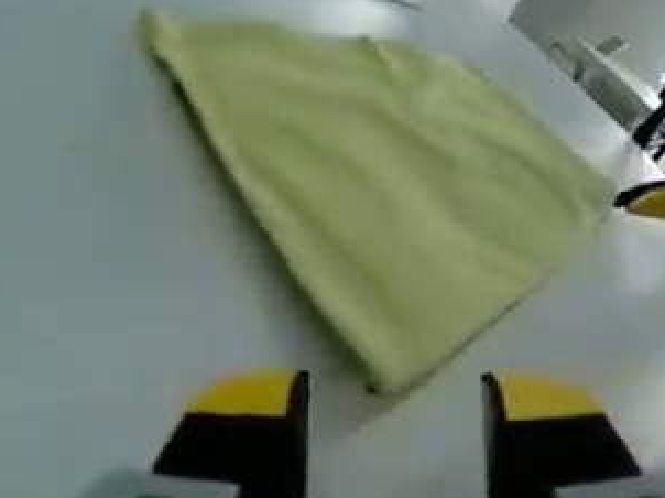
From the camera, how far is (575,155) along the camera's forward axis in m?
0.414

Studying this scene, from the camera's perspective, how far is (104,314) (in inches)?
5.10

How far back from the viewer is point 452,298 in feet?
0.670

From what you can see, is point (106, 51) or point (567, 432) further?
point (106, 51)

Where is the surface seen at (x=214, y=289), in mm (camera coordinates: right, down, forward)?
(-40, 14, 155)

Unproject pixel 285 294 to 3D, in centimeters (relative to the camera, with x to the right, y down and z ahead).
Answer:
(-1.7, 1.6, 16.7)

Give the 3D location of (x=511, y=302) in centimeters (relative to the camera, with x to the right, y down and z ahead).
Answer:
(8.9, 2.9, 22.1)

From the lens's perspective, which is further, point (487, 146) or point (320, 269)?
point (487, 146)

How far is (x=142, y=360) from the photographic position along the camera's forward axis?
0.127 meters

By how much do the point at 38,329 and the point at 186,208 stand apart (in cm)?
7.5

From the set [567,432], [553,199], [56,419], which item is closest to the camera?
[567,432]

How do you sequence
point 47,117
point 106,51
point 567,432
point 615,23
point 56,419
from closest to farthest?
point 567,432
point 56,419
point 47,117
point 106,51
point 615,23

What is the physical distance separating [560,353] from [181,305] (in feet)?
0.596

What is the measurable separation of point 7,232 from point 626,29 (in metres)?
5.226

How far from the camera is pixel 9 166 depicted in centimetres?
13.9

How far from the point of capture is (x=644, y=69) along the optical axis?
3.680 metres

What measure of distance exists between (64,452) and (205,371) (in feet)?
0.169

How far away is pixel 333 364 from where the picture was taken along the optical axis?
0.515 ft

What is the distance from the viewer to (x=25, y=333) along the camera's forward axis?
11.2 centimetres

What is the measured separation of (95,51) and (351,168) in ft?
0.483

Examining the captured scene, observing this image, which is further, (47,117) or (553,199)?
(553,199)

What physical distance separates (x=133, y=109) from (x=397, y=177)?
142 mm

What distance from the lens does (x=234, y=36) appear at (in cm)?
25.9
